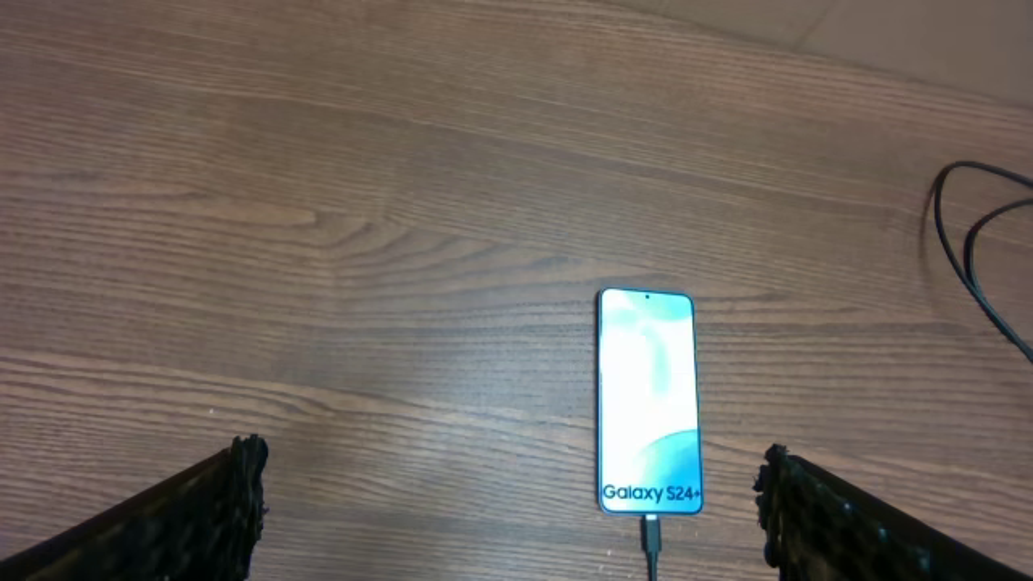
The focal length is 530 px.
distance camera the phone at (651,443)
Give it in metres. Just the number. 0.365
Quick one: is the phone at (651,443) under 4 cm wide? no
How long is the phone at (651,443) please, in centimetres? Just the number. 15.5
